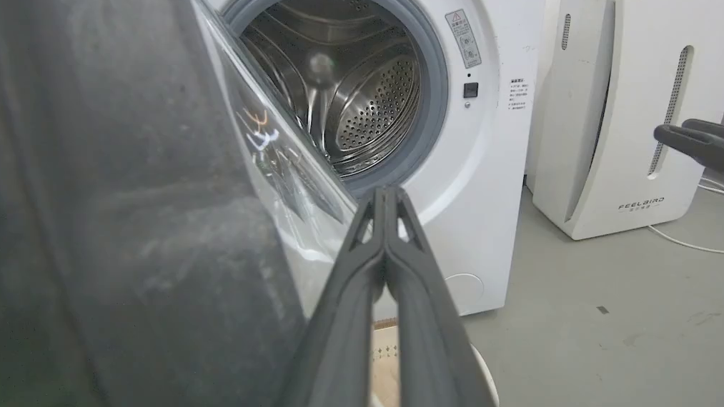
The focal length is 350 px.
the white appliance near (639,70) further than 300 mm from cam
Yep.
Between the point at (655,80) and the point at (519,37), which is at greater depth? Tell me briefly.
The point at (655,80) is the more distant one.
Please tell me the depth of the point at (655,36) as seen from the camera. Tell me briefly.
The point at (655,36) sits about 615 mm away.
